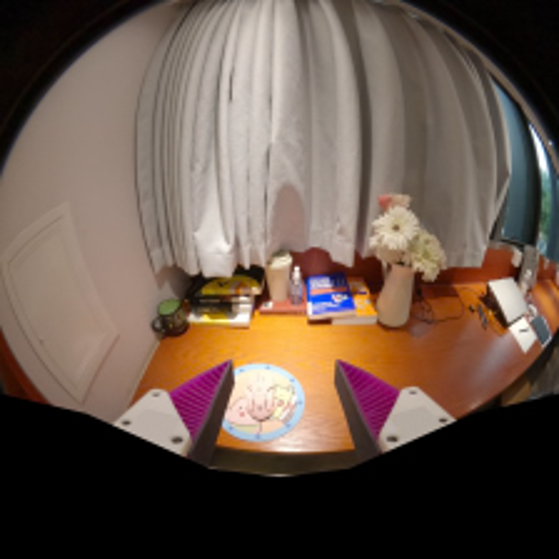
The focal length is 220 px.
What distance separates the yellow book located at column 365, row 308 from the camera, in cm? 65.6 cm
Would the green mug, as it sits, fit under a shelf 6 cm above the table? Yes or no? No
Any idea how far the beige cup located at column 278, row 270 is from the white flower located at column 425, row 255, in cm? 42.5 cm
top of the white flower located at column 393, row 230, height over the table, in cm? 35.8 cm
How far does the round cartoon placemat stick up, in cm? 4.0 cm
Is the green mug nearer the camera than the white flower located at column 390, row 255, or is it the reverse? The white flower
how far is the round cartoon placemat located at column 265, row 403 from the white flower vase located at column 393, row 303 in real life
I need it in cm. 45.6 cm
